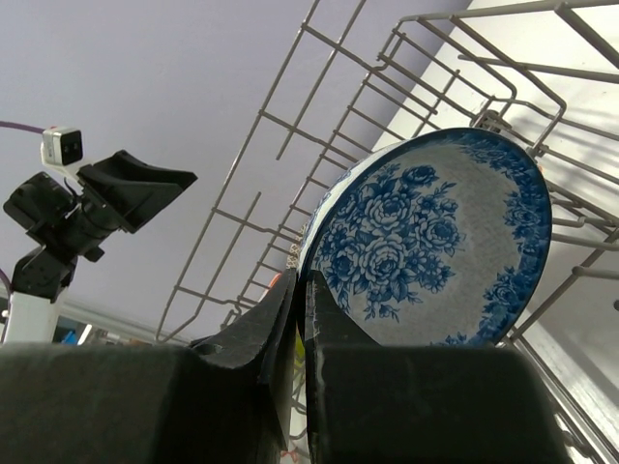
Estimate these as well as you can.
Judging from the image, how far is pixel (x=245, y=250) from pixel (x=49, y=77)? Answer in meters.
The distance is about 0.507 m.
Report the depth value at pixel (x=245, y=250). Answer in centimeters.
90.1 cm, roughly.
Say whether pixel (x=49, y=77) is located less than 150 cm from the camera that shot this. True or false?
True
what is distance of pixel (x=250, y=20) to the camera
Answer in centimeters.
Close to 67.7 cm.
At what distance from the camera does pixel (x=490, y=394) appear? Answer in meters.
0.031 m or so.
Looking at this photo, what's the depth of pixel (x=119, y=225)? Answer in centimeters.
Estimated at 51.6 cm.
